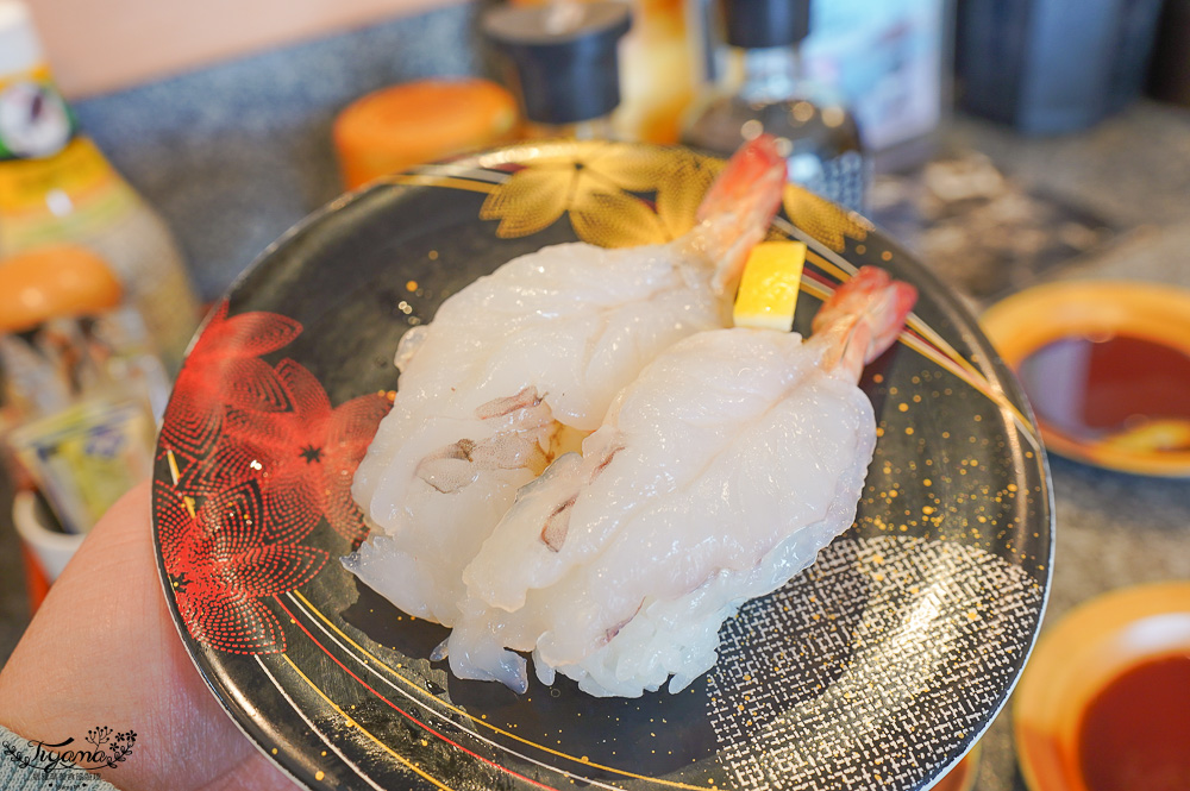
teleop here, will the yellow tamago piece seen at (770, 286) fit between the pads at 1.9 cm open? -> Yep
open gripper how much for the shrimp tail seen at (740, 208) (cm)? -> 1.2
Give me a length estimate for the shrimp tail seen at (740, 208). I need it in cm. -> 2.8
